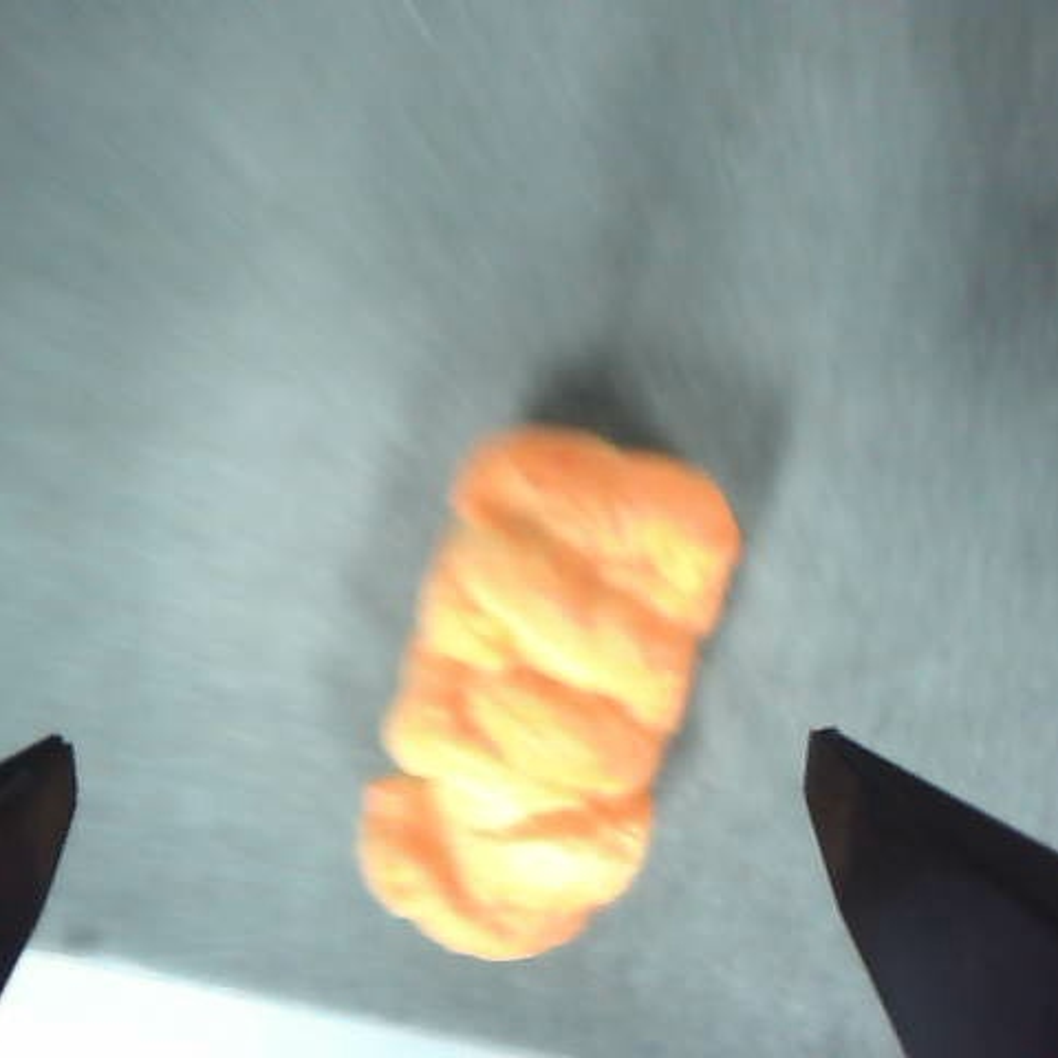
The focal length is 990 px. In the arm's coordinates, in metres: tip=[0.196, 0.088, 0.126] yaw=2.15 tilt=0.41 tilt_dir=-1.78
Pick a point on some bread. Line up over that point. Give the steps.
Bread: at (556, 688)
Spot straight below the gripper: (548, 653)
Error right in the picture ~ 0.001 m
Error up in the picture ~ -0.007 m
Picture right, in the arm's axes = (cos(yaw), sin(yaw)) = (cos(2.15), sin(2.15)) = (-0.547, 0.837)
Picture up, in the arm's axes = (-sin(yaw), cos(yaw)) = (-0.837, -0.547)
Move = error right * picture right + error up * picture up = 0.001 * (-0.547, 0.837) + (-0.007) * (-0.837, -0.547) = (0.005, 0.005) m
Target = tip + move = (0.196, 0.088) + (0.005, 0.005) = (0.201, 0.093) m
Length of the move = sqrt(0.005**2 + 0.005**2) = 0.007 m
Lined up before the move (within 0.02 m)? 0.007 < 0.02, so yes
